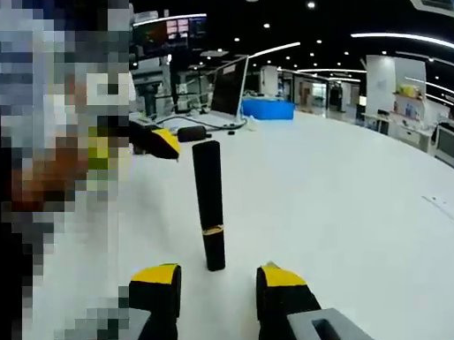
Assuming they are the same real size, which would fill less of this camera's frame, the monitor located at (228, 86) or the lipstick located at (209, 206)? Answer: the monitor
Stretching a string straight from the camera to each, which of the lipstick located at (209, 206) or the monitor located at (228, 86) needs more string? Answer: the monitor
